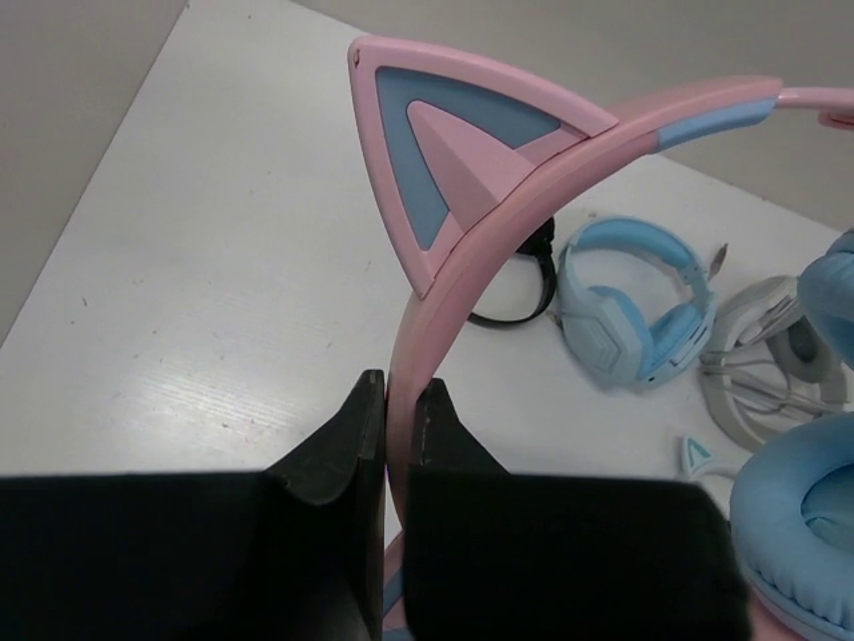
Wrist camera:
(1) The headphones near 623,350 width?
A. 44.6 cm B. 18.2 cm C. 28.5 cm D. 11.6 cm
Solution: B.
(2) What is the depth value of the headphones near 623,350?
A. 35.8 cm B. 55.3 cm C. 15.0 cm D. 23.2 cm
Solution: B.
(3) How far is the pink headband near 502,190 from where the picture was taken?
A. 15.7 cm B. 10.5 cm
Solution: B.
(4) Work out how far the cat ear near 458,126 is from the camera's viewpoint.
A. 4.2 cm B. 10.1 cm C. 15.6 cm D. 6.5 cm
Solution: B.
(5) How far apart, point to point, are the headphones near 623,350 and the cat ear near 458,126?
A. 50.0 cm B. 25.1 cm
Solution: A.
